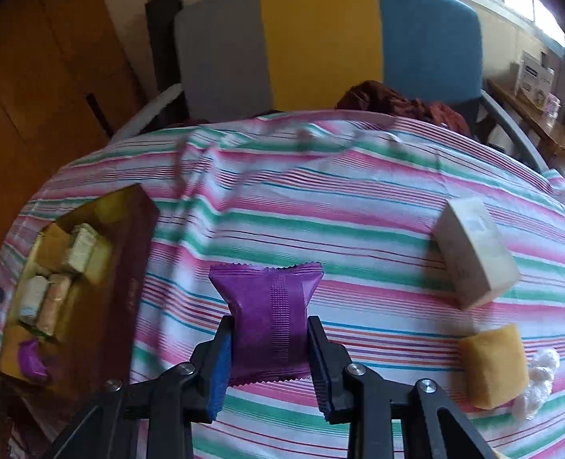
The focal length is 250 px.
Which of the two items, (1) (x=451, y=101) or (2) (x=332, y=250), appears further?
(1) (x=451, y=101)

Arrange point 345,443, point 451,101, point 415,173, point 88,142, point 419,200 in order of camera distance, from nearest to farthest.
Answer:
point 345,443 < point 419,200 < point 415,173 < point 451,101 < point 88,142

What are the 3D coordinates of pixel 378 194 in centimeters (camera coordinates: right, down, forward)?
(11.3, -4.2, 27.1)

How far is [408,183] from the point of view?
10.95 inches

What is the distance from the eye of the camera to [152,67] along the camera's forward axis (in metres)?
0.998

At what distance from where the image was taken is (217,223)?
0.273 m

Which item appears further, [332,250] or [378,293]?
[332,250]

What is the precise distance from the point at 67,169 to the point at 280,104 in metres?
0.753

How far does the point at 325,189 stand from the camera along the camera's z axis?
283mm

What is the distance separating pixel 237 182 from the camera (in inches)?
12.23

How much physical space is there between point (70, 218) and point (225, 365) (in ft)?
1.253

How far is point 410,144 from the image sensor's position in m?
0.291

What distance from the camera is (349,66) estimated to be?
2.104ft

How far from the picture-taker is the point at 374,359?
0.164 m

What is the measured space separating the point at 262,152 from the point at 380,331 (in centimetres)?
27.5

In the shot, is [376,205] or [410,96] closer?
[376,205]

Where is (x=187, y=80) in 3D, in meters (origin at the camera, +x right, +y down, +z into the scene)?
(-0.367, -0.612, 0.799)

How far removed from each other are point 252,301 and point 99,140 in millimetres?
1298

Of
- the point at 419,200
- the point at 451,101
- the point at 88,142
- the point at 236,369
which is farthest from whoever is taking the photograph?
the point at 88,142

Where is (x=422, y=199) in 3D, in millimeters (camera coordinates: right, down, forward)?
(168, -40, 261)

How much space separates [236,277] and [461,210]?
20.8 cm

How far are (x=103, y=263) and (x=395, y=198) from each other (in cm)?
37.9

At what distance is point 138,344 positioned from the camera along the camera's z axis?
7.46 inches
